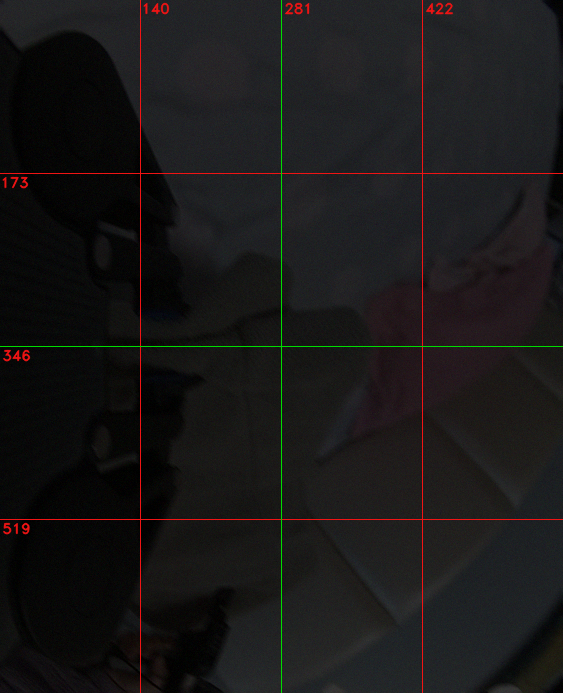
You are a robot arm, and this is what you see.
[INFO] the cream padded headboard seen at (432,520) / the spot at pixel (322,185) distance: 822 mm
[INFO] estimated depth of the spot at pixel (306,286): 431 mm
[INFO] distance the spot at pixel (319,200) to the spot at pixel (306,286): 123 mm
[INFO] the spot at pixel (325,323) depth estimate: 136 mm
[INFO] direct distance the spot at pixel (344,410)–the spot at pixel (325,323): 644 mm
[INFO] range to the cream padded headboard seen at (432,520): 692 mm
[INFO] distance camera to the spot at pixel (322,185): 337 mm
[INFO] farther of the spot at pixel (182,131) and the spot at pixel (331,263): the spot at pixel (331,263)
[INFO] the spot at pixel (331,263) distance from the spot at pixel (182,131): 270 mm
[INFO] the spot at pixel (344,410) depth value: 743 mm
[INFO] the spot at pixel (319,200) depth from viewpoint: 349 mm
